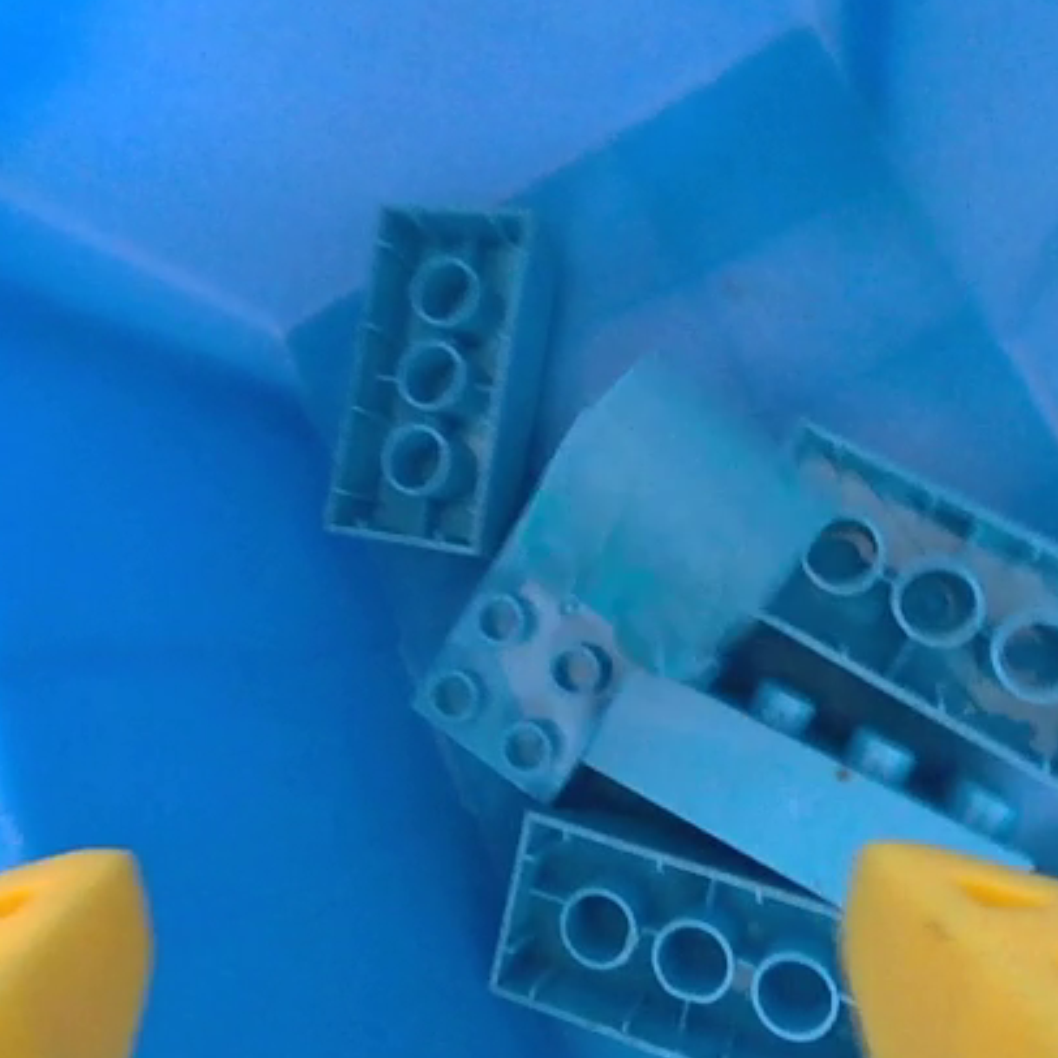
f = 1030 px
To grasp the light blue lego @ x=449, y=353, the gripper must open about 3.6 cm.
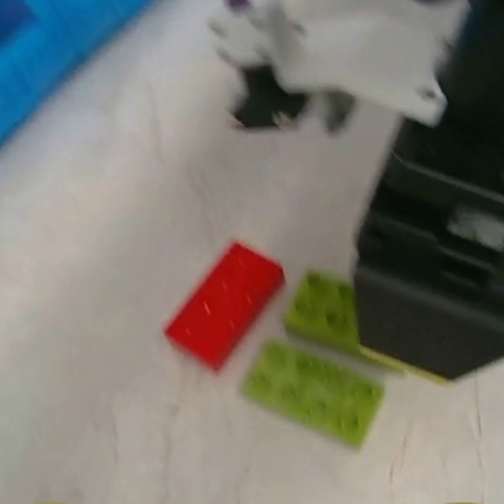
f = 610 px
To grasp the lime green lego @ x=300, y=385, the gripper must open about 3.1 cm.
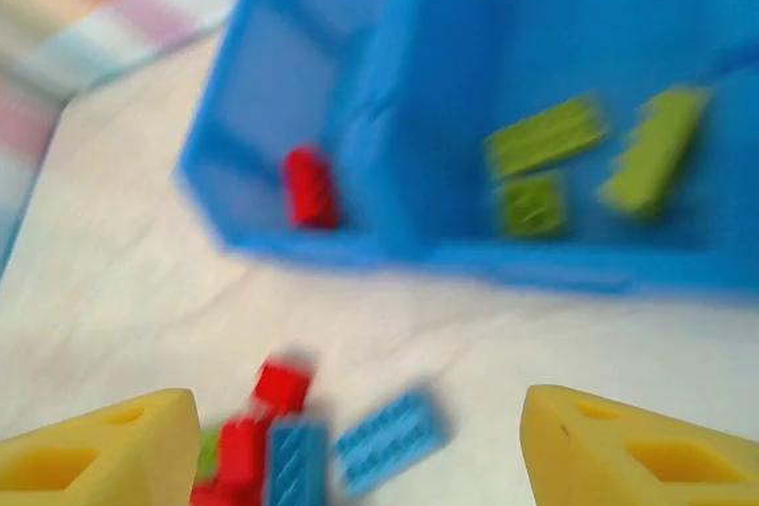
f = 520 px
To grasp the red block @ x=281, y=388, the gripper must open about 3.4 cm.
